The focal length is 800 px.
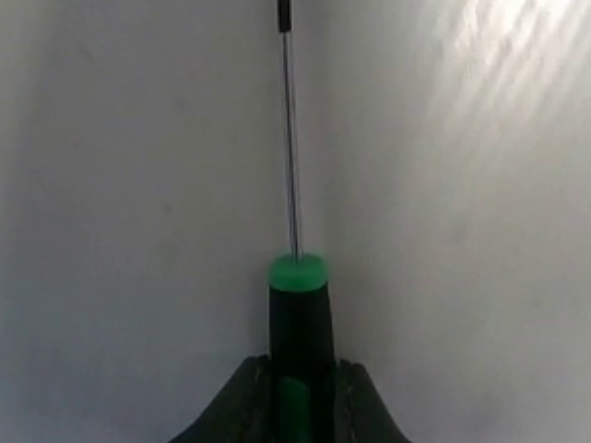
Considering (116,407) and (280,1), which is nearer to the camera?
(280,1)

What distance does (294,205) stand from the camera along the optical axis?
134 millimetres

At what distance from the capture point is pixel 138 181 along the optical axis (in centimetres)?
13.5

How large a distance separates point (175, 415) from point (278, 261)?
0.132ft

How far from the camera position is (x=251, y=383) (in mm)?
129

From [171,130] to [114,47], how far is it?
15 mm

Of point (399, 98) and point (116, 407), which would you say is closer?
point (399, 98)

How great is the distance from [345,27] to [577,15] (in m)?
0.035

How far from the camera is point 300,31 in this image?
12.4 cm

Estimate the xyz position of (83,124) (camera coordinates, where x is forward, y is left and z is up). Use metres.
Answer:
(0.133, 0.034, 0.016)

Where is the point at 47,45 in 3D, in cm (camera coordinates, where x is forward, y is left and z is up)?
(12.9, 3.9, 2.7)

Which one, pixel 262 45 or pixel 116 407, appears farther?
pixel 116 407

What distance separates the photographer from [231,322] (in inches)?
5.65

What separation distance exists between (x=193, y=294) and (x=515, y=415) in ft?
0.211

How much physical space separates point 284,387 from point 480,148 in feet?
0.171

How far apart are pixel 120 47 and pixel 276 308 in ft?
0.159

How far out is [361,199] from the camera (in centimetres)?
13.3

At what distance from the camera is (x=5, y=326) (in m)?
0.148

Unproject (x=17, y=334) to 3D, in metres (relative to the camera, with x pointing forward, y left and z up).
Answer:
(0.148, 0.051, -0.021)

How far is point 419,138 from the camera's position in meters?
0.129

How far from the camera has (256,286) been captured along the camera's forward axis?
0.140 meters
